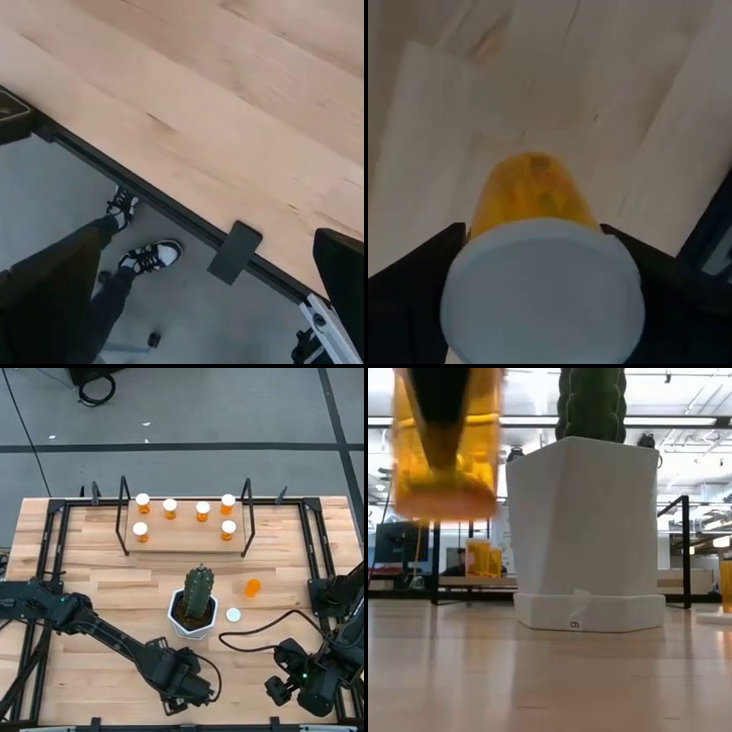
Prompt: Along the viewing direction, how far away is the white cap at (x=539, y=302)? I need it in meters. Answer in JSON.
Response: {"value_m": 0.070}

